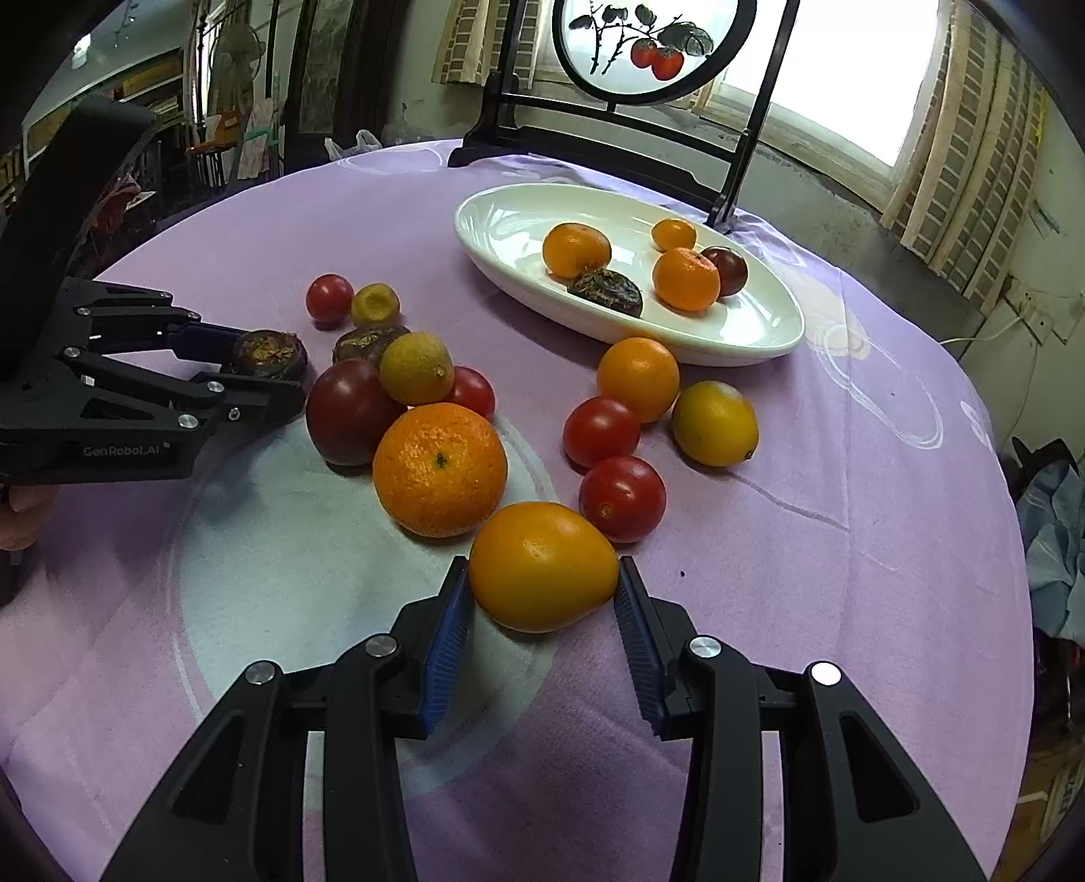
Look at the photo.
**how wide is the yellowish round fruit seen at column 540, row 568, more than 20 millimeters? Write 1 for yes and 0 for no.**
1

**The white plate and the yellowish round fruit seen at column 540, row 568: which is further from the camera?**
the white plate

**Which object has the greater depth, the tomato seen at column 623, row 494 or the yellow fruit seen at column 713, row 420?**
the yellow fruit

